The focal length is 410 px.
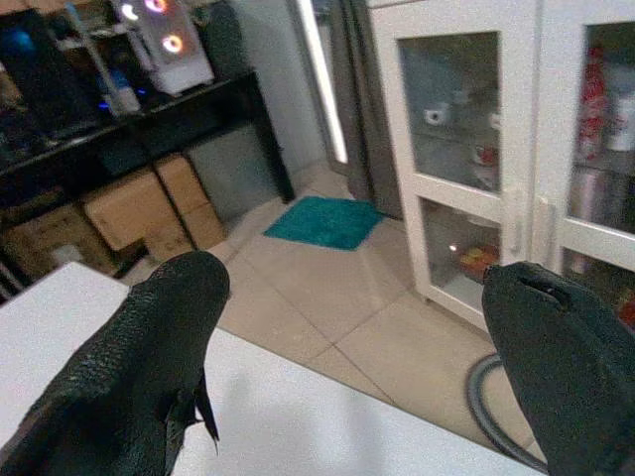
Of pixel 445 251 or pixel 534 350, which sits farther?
pixel 445 251

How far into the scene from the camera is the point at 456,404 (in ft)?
2.968

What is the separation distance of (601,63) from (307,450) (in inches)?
24.21

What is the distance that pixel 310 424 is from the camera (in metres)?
0.265

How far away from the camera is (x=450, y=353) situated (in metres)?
1.003

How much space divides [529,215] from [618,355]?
2.389 ft

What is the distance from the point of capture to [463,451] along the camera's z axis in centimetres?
23.2

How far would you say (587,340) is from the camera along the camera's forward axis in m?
0.066

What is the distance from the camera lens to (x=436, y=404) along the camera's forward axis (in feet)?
3.005

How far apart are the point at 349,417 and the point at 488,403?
2.499 ft

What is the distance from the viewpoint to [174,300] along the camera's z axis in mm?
75

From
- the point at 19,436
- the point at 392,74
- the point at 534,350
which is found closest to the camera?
the point at 19,436

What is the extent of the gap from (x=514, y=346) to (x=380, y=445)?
0.187 m

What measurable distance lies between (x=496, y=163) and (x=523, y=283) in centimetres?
74.3

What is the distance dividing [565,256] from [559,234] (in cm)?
5.0

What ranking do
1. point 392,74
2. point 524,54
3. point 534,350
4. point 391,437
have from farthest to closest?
1. point 392,74
2. point 524,54
3. point 391,437
4. point 534,350

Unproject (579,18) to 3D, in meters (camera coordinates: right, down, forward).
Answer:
(0.330, -0.280, 0.516)

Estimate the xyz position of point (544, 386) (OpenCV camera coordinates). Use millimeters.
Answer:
(43, 29, 78)

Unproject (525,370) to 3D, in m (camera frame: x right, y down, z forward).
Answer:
(0.043, 0.028, 0.085)

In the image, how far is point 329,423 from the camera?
263 mm

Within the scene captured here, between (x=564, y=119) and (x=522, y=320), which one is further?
(x=564, y=119)

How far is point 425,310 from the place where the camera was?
1132 millimetres
